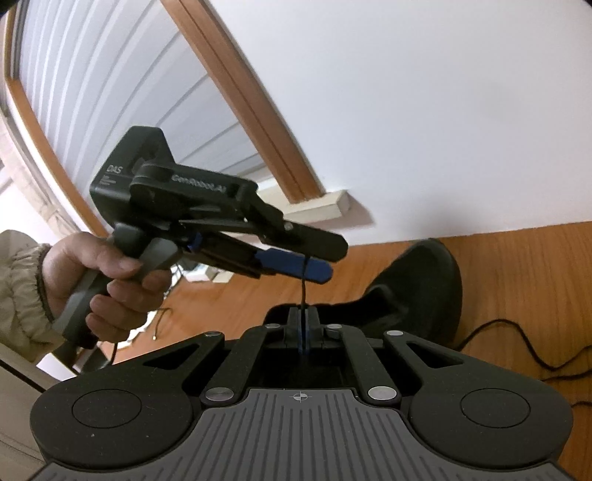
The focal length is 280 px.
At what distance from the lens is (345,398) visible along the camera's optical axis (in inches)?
2.17

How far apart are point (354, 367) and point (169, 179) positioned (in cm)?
13.4

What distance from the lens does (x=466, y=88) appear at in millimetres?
228

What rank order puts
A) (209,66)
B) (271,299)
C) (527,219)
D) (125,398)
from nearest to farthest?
(125,398) < (527,219) < (209,66) < (271,299)

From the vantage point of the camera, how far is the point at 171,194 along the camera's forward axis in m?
0.14

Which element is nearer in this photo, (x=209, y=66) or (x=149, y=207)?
(x=149, y=207)

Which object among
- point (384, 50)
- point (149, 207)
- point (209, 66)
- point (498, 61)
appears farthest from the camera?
point (209, 66)

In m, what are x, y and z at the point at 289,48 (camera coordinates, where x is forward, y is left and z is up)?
(0.286, 0.017, 0.258)

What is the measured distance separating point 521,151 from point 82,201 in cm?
188.2

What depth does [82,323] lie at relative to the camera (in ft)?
0.47

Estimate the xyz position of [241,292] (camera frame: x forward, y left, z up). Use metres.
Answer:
(0.560, 0.125, -0.086)

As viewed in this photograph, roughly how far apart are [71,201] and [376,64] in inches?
67.97

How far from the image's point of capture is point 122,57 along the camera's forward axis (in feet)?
1.52

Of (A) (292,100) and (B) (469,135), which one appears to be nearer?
(B) (469,135)

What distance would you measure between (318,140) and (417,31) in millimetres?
204

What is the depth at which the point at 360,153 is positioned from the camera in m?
0.35

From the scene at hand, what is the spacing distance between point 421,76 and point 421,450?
33.0cm

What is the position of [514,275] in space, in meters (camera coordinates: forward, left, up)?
(0.267, -0.259, -0.029)

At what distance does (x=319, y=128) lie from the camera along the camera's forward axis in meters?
0.35

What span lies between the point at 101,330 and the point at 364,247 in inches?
15.87

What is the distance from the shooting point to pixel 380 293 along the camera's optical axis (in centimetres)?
27.1

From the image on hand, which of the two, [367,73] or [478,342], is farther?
[367,73]

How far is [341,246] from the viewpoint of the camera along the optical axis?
0.19 m
